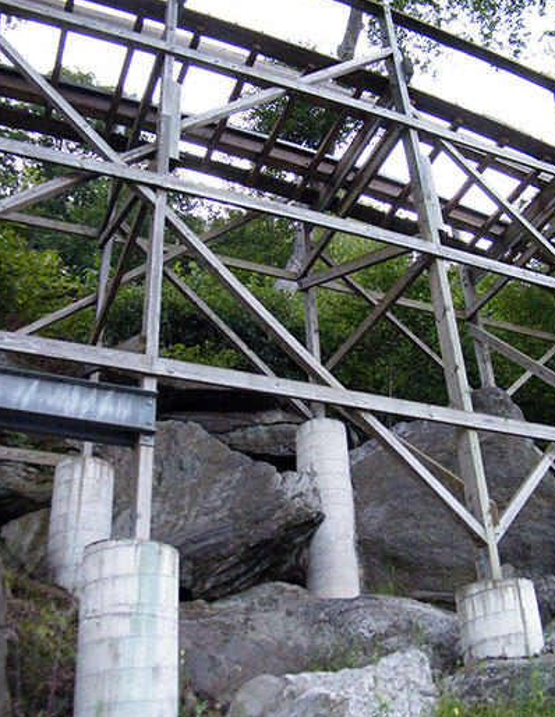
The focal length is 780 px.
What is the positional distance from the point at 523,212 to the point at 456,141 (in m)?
2.73

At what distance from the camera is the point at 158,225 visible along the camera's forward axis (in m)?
7.63

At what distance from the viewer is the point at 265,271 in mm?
11525

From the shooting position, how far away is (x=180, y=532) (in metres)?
8.66

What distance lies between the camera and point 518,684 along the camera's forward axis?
598 cm

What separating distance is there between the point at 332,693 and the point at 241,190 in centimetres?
2159

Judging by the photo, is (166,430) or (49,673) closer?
(49,673)

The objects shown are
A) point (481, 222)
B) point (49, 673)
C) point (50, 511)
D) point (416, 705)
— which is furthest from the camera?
point (481, 222)

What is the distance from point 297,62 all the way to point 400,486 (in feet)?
18.8

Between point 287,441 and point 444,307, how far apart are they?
157 inches

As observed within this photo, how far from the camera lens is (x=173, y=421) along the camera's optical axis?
10.1 metres

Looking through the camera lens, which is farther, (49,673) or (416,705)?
(49,673)

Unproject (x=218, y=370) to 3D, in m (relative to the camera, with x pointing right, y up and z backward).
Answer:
(-0.55, -0.11, -7.23)

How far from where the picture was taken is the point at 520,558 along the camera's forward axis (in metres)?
10.2

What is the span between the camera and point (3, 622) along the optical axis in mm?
6014

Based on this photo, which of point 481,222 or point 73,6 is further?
point 481,222

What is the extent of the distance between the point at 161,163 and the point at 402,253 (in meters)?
2.90

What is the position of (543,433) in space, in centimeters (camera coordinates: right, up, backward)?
(292, -82, -864)

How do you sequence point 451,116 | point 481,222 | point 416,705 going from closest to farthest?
1. point 416,705
2. point 451,116
3. point 481,222

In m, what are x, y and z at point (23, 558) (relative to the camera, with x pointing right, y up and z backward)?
(-2.79, -2.20, -8.53)

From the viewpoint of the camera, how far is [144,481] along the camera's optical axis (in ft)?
21.1

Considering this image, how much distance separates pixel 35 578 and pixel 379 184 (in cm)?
750

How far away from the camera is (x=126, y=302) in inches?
598
